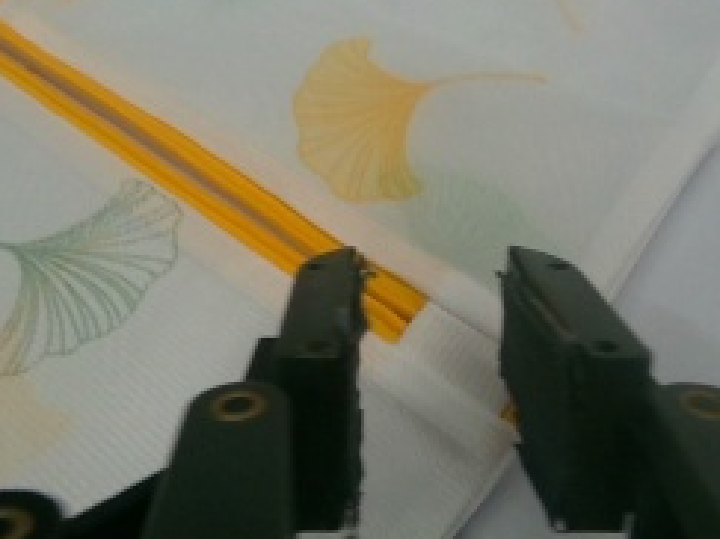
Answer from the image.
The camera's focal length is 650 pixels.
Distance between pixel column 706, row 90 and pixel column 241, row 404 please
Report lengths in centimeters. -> Just about 13.2 centimeters.
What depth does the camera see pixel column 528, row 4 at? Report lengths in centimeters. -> It's about 16.8 centimeters away.
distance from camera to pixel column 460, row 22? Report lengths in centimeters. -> Looks like 16.9 centimeters.
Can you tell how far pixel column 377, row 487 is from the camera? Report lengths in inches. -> Maybe 3.7 inches.
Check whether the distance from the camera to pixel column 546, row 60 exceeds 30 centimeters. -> no
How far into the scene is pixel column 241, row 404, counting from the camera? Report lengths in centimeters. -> Pixel column 241, row 404 sits about 7.1 centimeters away.
